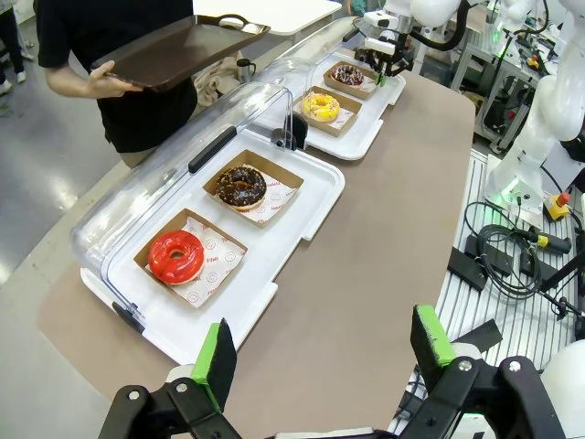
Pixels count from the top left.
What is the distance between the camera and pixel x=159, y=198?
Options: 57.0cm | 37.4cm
37.4cm
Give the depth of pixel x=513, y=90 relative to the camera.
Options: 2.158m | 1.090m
2.158m
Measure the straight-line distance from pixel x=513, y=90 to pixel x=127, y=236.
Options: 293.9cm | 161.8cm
293.9cm
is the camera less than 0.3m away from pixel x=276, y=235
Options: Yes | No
No
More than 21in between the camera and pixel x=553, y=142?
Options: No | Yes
Yes
